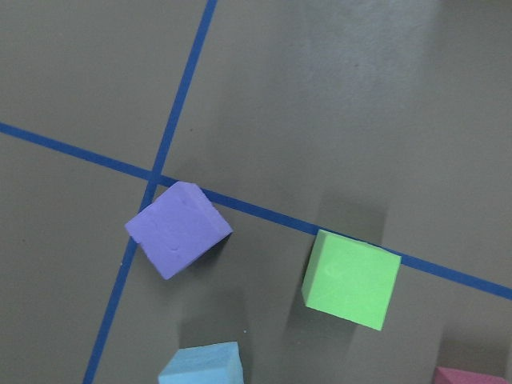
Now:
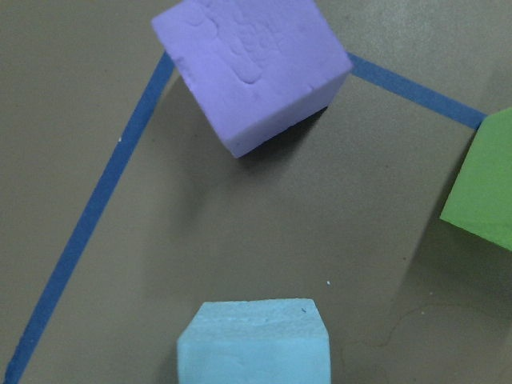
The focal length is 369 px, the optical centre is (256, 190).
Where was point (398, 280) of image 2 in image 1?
[283, 325]
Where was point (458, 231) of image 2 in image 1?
hidden
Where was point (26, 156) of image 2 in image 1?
[73, 279]
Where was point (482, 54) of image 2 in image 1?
[314, 192]
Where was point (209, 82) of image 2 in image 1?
[156, 252]
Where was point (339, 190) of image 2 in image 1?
[244, 278]
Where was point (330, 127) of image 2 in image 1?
[235, 244]
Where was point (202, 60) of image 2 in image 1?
[151, 242]
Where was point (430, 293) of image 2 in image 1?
[302, 331]
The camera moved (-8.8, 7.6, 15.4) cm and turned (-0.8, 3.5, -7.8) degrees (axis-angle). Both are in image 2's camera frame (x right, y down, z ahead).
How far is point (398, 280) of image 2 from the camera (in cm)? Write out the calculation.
Same point in image 1: (283, 325)
Lens distortion: small
With the camera's turn undone = (283, 325) rotated by (0.8, -3.5, 7.8) degrees = (242, 320)
Disparity in x = 242 − 398 = -156 px
Pixels from centre = 242 − 256 = -14 px
Depth = (focal length × move right − pixels from centre × move ahead) / disparity = (369 × (-8.8) − (-14) × 15.4) / (-156) = (-3247.2 − (-215.6)) / (-156) = -3031.6 / (-156) = 19.4 cm
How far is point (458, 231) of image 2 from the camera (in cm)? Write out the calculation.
Same point in image 1: hidden, so can't triangulate
Estimated depth ≈ 19.4 cm
